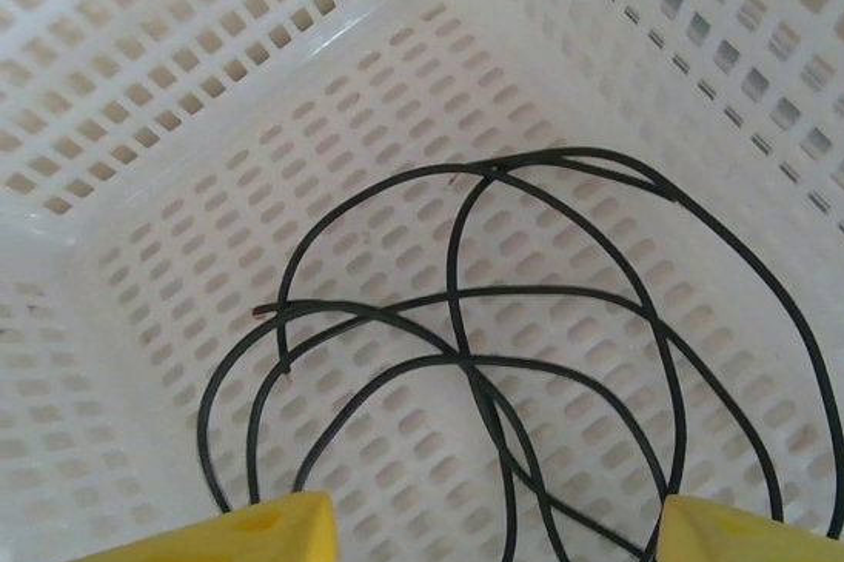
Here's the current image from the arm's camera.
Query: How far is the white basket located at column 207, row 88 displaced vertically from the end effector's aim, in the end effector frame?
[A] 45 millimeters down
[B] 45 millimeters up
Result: B
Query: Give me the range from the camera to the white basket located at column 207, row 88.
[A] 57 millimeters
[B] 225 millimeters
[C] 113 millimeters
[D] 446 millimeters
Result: B
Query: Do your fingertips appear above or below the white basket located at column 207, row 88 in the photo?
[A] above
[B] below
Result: B
